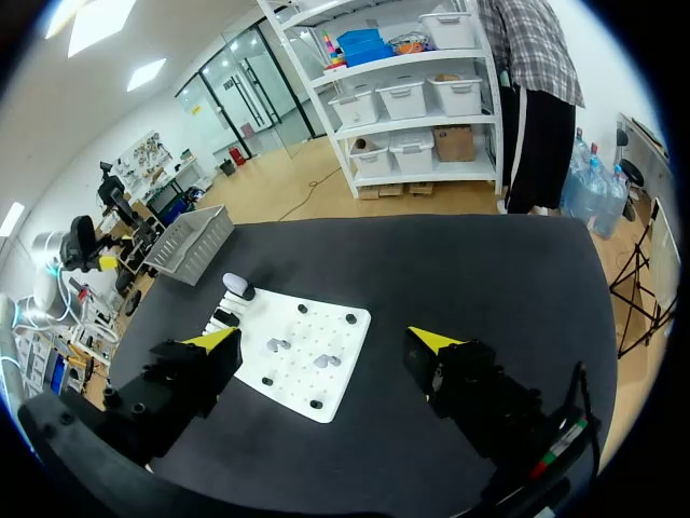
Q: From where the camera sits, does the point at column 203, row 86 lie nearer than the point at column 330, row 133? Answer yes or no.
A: No.
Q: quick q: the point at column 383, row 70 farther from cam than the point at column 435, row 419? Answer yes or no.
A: Yes.
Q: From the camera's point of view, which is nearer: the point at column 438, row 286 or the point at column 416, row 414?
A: point at column 416, row 414
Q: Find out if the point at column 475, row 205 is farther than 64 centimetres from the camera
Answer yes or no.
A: Yes.
